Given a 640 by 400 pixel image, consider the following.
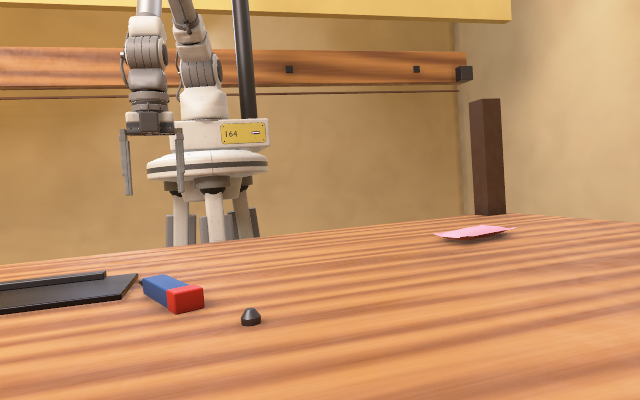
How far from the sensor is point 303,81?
5.738 ft

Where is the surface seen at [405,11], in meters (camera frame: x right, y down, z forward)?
(0.369, -0.814, 1.931)

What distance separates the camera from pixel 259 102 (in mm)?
2884

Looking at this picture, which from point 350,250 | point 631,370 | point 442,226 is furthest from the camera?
point 442,226

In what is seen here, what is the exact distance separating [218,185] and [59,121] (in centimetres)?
190.3

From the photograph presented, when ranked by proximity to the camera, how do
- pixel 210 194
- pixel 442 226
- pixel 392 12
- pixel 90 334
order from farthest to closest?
pixel 392 12
pixel 210 194
pixel 442 226
pixel 90 334

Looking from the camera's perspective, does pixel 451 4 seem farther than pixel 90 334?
Yes

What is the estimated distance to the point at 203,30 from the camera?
3.812 feet

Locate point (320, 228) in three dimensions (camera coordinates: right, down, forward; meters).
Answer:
(0.003, 0.193, 3.024)

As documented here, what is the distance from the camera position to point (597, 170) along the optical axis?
223.2 cm

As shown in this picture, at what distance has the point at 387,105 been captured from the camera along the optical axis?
314.1 cm

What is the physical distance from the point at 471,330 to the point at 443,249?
361 mm

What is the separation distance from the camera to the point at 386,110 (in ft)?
10.302

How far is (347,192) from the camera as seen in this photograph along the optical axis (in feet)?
10.082

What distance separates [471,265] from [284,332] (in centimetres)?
29.9

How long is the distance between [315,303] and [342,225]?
2.628 metres

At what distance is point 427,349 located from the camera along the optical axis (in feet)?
1.022

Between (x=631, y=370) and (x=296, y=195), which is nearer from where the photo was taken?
(x=631, y=370)

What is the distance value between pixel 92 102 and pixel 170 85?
1.272 metres

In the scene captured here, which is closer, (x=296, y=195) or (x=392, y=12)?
(x=392, y=12)

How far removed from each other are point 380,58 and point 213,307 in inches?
62.40

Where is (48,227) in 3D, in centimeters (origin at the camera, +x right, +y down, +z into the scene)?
(-155.4, 15.7, 255.8)

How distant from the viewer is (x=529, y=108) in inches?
103.58
